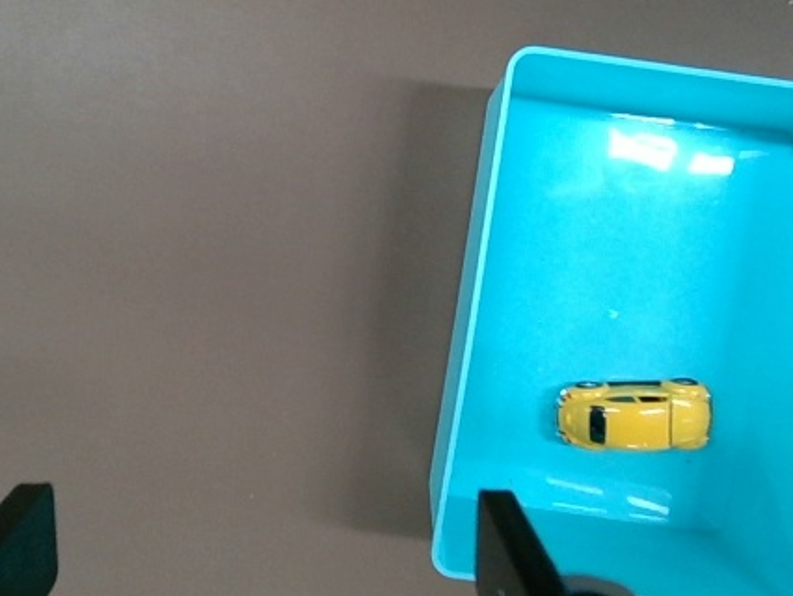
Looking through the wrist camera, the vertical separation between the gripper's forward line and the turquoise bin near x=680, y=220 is 4 centimeters up.
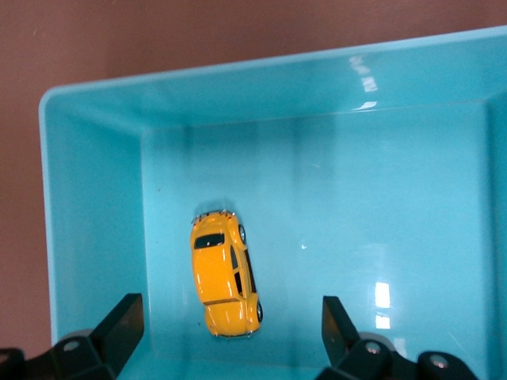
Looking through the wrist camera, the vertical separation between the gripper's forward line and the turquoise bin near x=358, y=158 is 8 centimeters up.
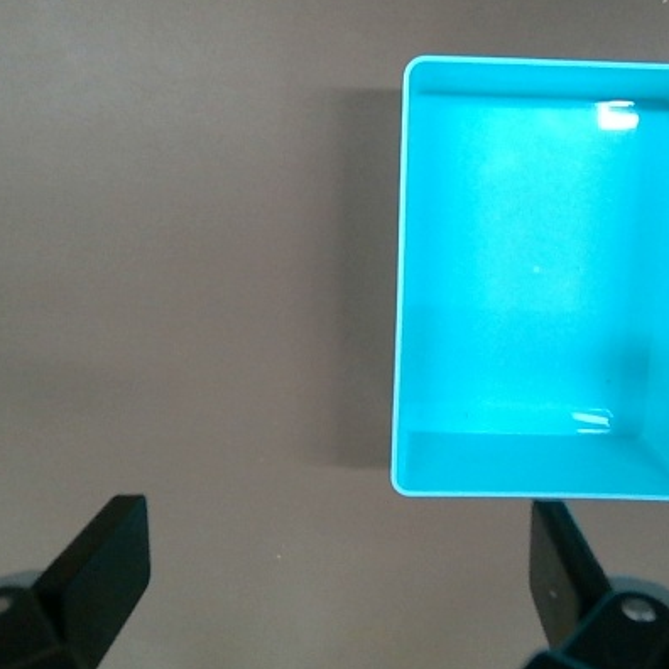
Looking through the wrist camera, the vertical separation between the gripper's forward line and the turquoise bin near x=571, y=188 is 9 centimeters up.
